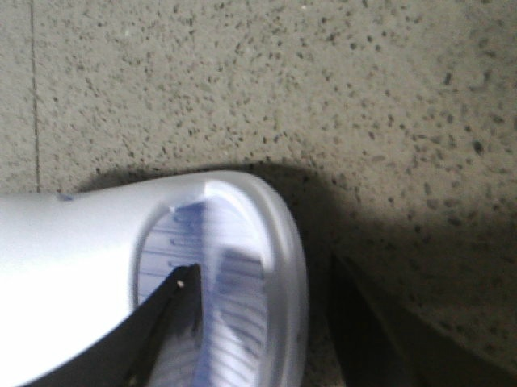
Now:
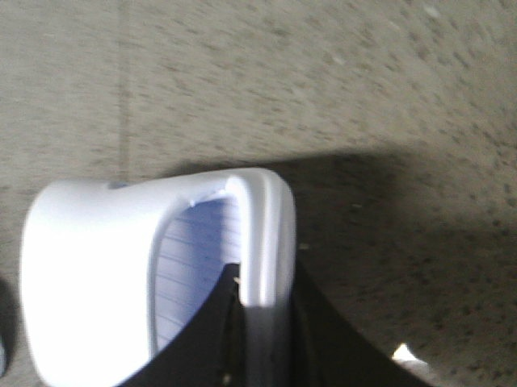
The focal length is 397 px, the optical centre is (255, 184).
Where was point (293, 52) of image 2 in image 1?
[202, 42]
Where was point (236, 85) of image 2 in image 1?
[146, 83]
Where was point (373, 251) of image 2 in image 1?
hidden
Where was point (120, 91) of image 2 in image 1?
[32, 96]
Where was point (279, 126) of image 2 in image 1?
[192, 128]
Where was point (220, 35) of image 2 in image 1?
[127, 27]
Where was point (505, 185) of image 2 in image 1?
[424, 184]
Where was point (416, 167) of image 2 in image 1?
[331, 168]
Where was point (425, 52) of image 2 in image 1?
[336, 37]
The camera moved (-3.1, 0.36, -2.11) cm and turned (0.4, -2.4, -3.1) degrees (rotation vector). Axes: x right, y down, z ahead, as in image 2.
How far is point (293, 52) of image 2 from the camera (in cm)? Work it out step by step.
Match in image 1: (202, 42)
Lens distortion: small
With the camera's turn undone = (202, 42) rotated by (-0.4, 2.4, 3.1) degrees = (227, 44)
Shift in x = 227 − 293 = -66 px
Pixels from centre = 227 − 255 = -28 px
Depth = (focal length × move right − pixels from centre × move ahead) / shift = (397 × (-3.1) − (-28) × (-2.11)) / (-66) = (-1230.7 − 59.08) / (-66) = -1289.78 / (-66) = 19.5 cm
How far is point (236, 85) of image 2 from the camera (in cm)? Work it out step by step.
Match in image 1: (146, 83)
Lens distortion: small
With the camera's turn undone = (146, 83) rotated by (-0.4, 2.4, 3.1) degrees = (169, 82)
Shift in x = 169 − 236 = -67 px
Pixels from centre = 169 − 255 = -86 px
Depth = (focal length × move right − pixels from centre × move ahead) / shift = (397 × (-3.1) − (-86) × (-2.11)) / (-67) = (-1230.7 − 181.46) / (-67) = -1412.16 / (-67) = 21.1 cm
